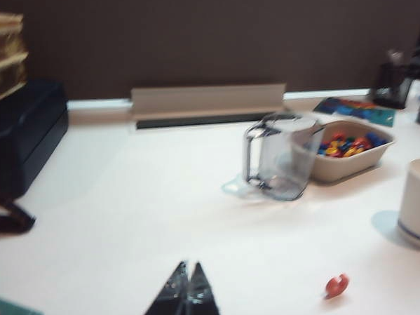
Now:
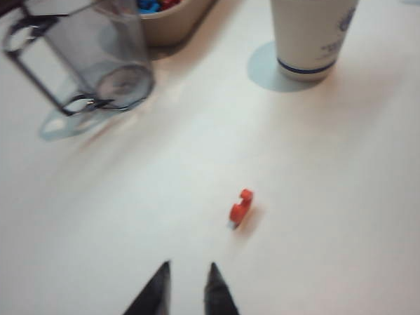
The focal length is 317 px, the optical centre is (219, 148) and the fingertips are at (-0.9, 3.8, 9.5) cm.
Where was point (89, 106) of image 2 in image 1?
[260, 186]
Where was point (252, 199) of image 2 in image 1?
[347, 285]
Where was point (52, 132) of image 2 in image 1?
[229, 190]
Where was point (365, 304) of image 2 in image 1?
out of view
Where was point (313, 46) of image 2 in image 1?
out of view
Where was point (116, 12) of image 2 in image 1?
[307, 147]
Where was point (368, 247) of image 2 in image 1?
out of view
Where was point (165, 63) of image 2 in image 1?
[313, 188]
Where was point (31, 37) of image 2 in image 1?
[261, 135]
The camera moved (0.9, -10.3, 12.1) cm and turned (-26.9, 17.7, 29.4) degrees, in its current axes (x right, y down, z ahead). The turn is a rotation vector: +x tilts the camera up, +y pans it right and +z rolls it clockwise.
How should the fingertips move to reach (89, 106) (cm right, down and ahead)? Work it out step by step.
In image 1: (260, 186)
Lens distortion: small
With the camera's turn undone = (260, 186) rotated by (26.9, -17.7, -29.4) degrees = (137, 37)
Parallax in y = 37 - 106 = -69 px
Pixels from centre = 37 - 148 = -111 px
Depth = (focal length * move down - pixels from centre * move ahead) / parallax = (317 * (-10.3) - (-111) * 12.1) / (-69) = (-3265.1 - (-1343.1)) / (-69) = -1922 / (-69) = 27.9 cm
Right of the camera = (x - centre x) * depth / focal length = (89 - 219) * 27.9 / 317 = -11.4 cm
Down from the camera = (y - centre y) * depth / focal length = (106 - 148) * 27.9 / 317 = -3.7 cm
From the fingertips = (right, down, depth) - fingertips = (-11.4, -3.7, 27.9) - (-0.9, 3.8, 9.5) = (-10.5, -7.5, 18.4) cm
Would closing now pinch that exact spot? no
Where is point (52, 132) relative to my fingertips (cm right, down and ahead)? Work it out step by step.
In image 1: (229, 190)
Lens distortion: small
With the camera's turn undone = (229, 190) rotated by (26.9, -17.7, -29.4) degrees = (110, 57)
Parallax in y = 57 - 132 = -75 px
Pixels from centre = 57 - 148 = -91 px
Depth = (focal length * move down - pixels from centre * move ahead) / parallax = (317 * (-10.3) - (-91) * 12.1) / (-75) = (-3265.1 - (-1101.1)) / (-75) = -2164 / (-75) = 28.9 cm
Right of the camera = (x - centre x) * depth / focal length = (52 - 219) * 28.9 / 317 = -15.2 cm
Down from the camera = (y - centre y) * depth / focal length = (132 - 148) * 28.9 / 317 = -1.5 cm
From the fingertips = (right, down, depth) - fingertips = (-15.2, -1.5, 28.9) - (-0.9, 3.8, 9.5) = (-14.3, -5.3, 19.4) cm
Would closing now pinch that exact spot? no
